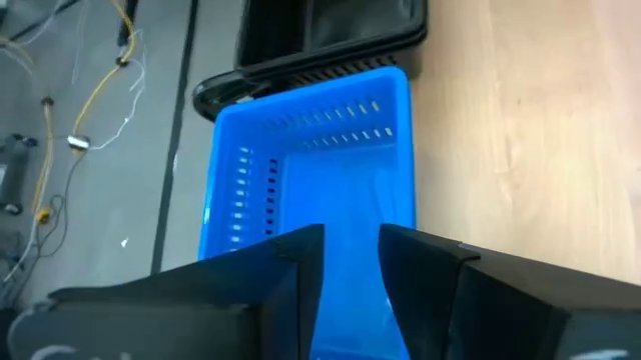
Distance of point column 553, row 233 relative to point column 397, row 296 in millimetres? No need to be exact. Tell me briefly.
Estimated: 107mm.
Would you say point column 95, row 114 or point column 397, row 296 is farther from the camera? Tell me briefly.
Farther: point column 95, row 114
between point column 422, row 135 and point column 414, row 292 which is further from camera
Tell me briefly.
Point column 422, row 135 is deeper.
Does point column 185, row 207 appear deeper in the image than point column 553, row 233? Write 1 for yes and 0 for no.
1
How far back from the lens is point column 543, row 248 in millimetres? No need to be exact. Tell me briefly.
About 151mm from the camera.
Kindly provide the distance between point column 422, row 135 and point column 543, row 248. Measure in millimetres. No need to be exact. Tell me briefly.
Just about 84mm.
